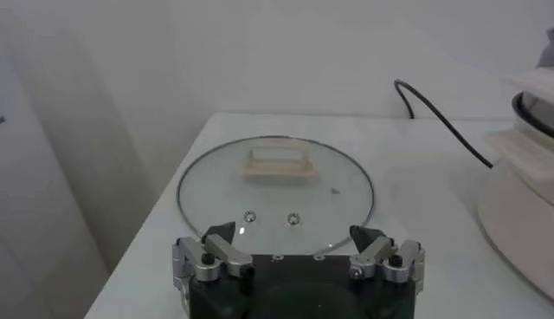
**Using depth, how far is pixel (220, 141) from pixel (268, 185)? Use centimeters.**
Taking depth into account, pixel (220, 141) and pixel (268, 185) are 16.5 cm apart.

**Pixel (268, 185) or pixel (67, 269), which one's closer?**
Checking pixel (67, 269) against pixel (268, 185), the one with less depth is pixel (268, 185).

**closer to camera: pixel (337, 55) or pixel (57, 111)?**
From the camera's viewpoint, the closer of pixel (337, 55) and pixel (57, 111) is pixel (337, 55).

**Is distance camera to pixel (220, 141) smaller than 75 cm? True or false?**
true

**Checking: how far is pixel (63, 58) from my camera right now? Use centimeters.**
Pixel (63, 58) is at a depth of 60.4 cm.

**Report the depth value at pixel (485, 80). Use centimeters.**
The photo places pixel (485, 80) at a depth of 58.8 cm.

